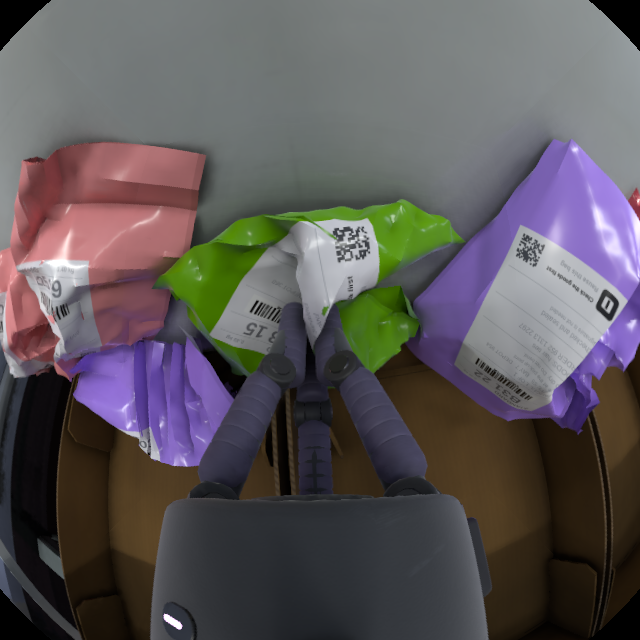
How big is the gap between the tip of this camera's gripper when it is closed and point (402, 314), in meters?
0.09

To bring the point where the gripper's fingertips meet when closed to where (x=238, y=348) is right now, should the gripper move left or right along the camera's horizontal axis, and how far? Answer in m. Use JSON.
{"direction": "left", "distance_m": 0.045}

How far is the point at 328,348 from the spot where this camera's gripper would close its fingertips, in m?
0.03

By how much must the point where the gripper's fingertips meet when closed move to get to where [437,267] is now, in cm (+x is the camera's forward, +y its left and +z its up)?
(3.1, -8.7, 4.2)

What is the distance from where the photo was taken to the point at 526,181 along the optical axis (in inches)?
3.70

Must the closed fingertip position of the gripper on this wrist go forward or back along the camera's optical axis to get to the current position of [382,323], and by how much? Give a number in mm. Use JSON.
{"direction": "forward", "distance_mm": 48}

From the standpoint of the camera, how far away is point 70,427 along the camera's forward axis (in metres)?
0.18

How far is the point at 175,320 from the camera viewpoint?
18.1 cm

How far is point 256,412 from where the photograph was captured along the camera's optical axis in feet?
0.23

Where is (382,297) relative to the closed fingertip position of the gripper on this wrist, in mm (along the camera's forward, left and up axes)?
(48, -50, 21)

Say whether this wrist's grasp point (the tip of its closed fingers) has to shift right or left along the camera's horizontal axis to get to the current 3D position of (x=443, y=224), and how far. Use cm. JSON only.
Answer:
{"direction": "right", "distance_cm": 6.4}

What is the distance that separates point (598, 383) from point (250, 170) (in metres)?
0.53

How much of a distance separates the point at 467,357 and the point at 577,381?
0.09 meters

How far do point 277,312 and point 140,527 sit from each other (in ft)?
1.15

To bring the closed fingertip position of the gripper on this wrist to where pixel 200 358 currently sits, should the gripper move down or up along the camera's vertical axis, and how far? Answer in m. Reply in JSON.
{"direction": "down", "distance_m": 0.023}

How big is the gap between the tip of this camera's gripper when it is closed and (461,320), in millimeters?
94

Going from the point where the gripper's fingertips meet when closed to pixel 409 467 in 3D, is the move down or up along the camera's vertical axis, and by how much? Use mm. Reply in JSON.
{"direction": "down", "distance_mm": 31}

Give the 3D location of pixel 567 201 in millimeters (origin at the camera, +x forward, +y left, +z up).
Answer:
(72, -124, 60)

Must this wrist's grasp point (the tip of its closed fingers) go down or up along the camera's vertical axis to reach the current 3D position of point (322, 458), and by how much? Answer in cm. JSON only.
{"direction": "down", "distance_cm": 5.1}

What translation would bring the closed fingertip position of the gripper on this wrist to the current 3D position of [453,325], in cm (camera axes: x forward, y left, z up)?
(1.8, -9.1, 0.2)
